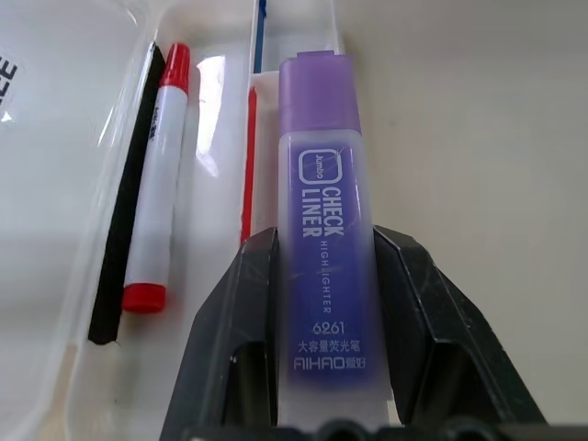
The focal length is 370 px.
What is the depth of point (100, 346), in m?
0.12
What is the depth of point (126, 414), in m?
0.11
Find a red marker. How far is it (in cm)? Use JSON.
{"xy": [157, 174], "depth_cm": 14.3}
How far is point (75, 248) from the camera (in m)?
0.12
